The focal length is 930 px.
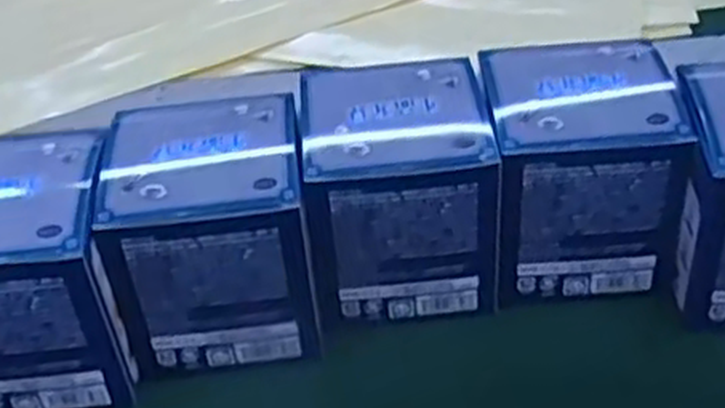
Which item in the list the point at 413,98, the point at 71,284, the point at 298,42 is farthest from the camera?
the point at 298,42

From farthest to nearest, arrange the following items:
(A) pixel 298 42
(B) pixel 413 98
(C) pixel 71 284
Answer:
(A) pixel 298 42, (B) pixel 413 98, (C) pixel 71 284

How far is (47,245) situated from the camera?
354 millimetres

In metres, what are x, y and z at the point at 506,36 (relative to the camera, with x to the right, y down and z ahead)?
(0.090, -0.105, 0.578)

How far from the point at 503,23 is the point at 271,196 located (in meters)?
0.28

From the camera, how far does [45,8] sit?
669mm

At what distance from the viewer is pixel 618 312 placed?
0.43 metres

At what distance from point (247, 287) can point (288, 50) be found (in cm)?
25.5

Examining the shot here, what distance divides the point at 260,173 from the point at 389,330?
0.354 feet

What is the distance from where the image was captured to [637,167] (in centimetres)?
38.4

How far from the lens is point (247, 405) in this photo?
0.45 metres

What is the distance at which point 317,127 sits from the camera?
0.40 meters

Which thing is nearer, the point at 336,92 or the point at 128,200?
the point at 128,200

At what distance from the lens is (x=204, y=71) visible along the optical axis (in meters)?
0.59

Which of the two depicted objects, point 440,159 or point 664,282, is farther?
point 664,282

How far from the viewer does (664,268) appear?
1.379ft

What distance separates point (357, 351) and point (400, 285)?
4.4cm

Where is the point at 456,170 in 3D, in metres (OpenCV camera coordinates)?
(0.038, -0.014, 0.378)

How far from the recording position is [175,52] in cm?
61.6

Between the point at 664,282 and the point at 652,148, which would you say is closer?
the point at 652,148

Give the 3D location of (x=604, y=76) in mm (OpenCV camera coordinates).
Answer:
(106, -56, 406)

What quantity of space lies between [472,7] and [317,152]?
0.26 meters

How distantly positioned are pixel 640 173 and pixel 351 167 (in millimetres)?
121
